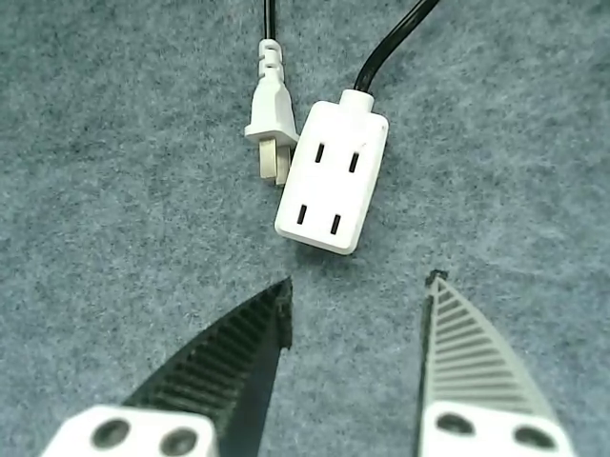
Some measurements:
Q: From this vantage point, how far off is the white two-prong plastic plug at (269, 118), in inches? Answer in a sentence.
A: Seen from the camera, the white two-prong plastic plug at (269, 118) lies at a depth of 5.8 inches.
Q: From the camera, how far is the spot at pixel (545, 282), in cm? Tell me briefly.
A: The depth of the spot at pixel (545, 282) is 15.3 centimetres.
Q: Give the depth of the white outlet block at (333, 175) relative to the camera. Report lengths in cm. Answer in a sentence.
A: Along the camera's viewing axis, the white outlet block at (333, 175) is 14.5 centimetres out.
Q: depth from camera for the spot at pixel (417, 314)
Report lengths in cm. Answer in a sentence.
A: From the viewpoint of this photo, the spot at pixel (417, 314) is 16.1 centimetres away.
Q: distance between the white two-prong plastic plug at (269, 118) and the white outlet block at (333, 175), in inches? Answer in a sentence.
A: The real-world distance between the white two-prong plastic plug at (269, 118) and the white outlet block at (333, 175) is approximately 1.2 inches.
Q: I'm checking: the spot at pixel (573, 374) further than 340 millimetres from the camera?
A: No
